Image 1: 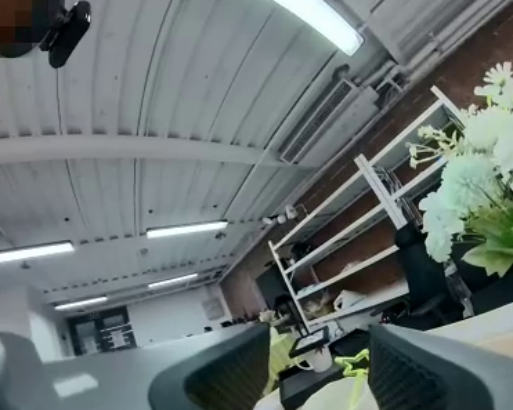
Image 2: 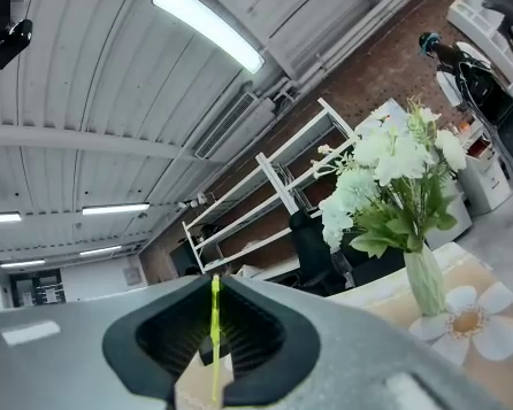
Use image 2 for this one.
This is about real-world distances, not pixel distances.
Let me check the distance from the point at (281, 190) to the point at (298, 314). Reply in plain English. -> The segment joining the point at (281, 190) and the point at (298, 314) has a length of 2.01 metres.
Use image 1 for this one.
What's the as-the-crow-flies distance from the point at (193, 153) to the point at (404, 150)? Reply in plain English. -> Straight-line distance, the point at (193, 153) to the point at (404, 150): 2.23 metres.
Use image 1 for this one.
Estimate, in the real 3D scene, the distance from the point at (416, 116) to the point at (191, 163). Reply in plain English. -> The distance from the point at (416, 116) to the point at (191, 163) is 2.78 metres.
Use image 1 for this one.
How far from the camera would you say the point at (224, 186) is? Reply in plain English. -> Relative to the camera, the point at (224, 186) sits at a depth of 3.22 metres.
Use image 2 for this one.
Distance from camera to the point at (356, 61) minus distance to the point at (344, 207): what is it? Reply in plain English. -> Measured from the camera, the point at (356, 61) sits behind the point at (344, 207) by 1.73 metres.
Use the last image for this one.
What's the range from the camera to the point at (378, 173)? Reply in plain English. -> The point at (378, 173) sits 0.21 metres from the camera.
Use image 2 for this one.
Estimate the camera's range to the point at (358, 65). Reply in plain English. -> From the lens, the point at (358, 65) is about 1.98 metres away.
